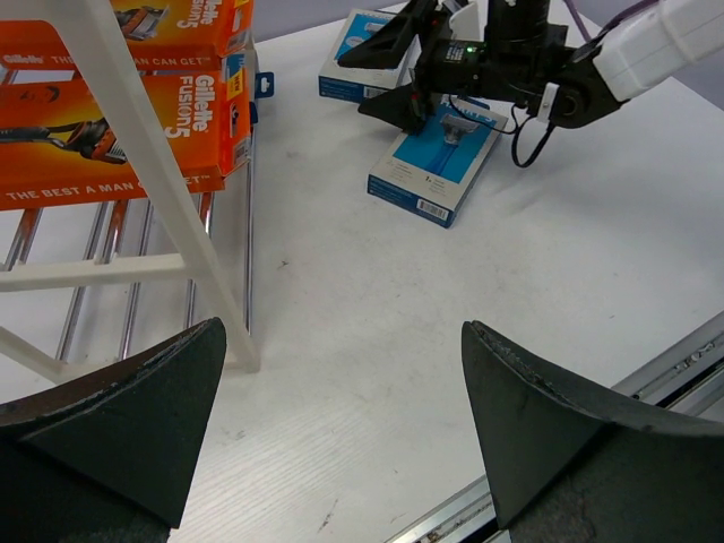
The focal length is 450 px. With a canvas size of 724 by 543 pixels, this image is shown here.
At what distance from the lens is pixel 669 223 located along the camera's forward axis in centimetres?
54.9

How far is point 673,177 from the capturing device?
59.1 cm

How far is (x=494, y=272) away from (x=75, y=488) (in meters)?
0.479

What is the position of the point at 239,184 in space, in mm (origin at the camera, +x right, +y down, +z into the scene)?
(-152, -116, 560)

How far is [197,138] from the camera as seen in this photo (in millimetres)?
297

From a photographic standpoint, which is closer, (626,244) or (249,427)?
(249,427)

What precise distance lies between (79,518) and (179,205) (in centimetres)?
18.1

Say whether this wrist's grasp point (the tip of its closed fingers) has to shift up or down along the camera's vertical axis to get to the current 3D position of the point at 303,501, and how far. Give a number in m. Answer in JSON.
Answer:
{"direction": "down", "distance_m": 0.175}

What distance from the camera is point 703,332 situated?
0.474 meters

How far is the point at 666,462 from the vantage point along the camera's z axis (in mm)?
50

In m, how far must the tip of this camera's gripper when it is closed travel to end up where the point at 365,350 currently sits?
0.308

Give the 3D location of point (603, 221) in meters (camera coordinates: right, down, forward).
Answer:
(0.303, -0.069, 0.548)

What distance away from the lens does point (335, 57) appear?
64.9 cm

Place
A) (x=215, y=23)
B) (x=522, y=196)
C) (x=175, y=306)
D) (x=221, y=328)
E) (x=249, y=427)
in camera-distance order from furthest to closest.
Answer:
(x=522, y=196) > (x=175, y=306) > (x=249, y=427) > (x=215, y=23) > (x=221, y=328)

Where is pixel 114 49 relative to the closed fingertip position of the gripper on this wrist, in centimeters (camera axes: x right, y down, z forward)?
(-8.3, -9.9, 0.9)

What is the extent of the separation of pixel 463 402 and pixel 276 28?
0.648m

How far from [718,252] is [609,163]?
0.171m

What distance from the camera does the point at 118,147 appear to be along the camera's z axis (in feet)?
0.958

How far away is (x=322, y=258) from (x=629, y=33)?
35.1 cm

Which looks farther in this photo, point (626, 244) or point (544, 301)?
point (626, 244)

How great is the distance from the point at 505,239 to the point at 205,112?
363 millimetres

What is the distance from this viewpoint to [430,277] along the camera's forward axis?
0.499 meters

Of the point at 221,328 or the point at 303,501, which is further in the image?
the point at 303,501

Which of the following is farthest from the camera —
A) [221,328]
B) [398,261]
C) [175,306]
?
[398,261]

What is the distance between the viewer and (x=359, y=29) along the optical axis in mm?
690

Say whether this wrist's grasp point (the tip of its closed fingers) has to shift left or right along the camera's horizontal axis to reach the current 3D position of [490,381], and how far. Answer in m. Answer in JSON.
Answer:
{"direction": "right", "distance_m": 0.040}

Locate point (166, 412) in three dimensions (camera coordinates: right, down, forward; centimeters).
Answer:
(-4.5, 3.2, 10.4)
